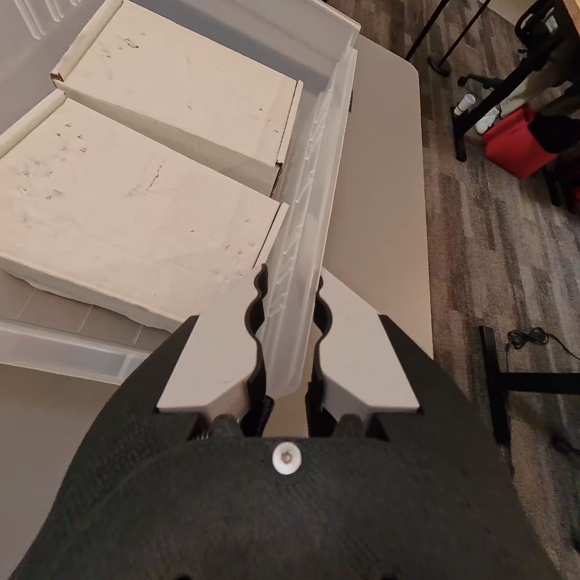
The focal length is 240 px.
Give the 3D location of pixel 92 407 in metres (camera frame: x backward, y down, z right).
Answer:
(-0.154, 0.075, -0.125)

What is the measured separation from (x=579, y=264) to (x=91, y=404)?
2.90 meters

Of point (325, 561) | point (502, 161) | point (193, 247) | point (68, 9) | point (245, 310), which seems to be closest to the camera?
point (325, 561)

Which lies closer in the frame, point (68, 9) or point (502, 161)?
point (68, 9)

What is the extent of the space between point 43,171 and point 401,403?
8.03 inches

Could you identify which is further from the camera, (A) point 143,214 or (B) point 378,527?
(A) point 143,214

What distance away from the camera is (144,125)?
0.17 meters

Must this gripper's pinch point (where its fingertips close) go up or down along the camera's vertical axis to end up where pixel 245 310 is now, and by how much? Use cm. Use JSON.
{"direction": "down", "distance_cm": 2.3}

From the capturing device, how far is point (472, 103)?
6.127ft

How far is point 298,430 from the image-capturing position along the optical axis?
7.39 inches

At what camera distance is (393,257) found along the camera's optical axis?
27.2cm

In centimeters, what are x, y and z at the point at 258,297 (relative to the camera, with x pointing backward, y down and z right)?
(-10.3, 0.3, -1.3)

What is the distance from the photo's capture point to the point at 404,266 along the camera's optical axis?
27.3 cm

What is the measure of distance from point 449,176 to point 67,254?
210.8 cm

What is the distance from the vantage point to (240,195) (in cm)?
16.9

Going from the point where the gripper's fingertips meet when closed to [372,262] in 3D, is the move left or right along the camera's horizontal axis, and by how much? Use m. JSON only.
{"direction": "right", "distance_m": 0.087}

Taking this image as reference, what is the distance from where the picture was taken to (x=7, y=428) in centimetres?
14.0

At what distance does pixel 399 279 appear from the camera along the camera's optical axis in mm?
265

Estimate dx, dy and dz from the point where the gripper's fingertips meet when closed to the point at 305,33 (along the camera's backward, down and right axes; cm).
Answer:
(-7.5, -22.5, 1.4)

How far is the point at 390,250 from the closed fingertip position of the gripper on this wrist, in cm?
16.8

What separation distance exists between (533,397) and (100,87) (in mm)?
1947

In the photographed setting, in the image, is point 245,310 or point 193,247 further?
point 193,247

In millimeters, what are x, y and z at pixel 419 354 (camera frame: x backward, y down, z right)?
(-78, 21, 42)

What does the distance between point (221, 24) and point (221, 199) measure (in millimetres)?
241

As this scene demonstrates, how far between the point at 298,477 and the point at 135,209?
0.16m

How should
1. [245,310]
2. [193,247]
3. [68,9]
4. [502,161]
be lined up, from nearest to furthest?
1. [245,310]
2. [193,247]
3. [68,9]
4. [502,161]

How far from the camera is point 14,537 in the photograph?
12.8cm
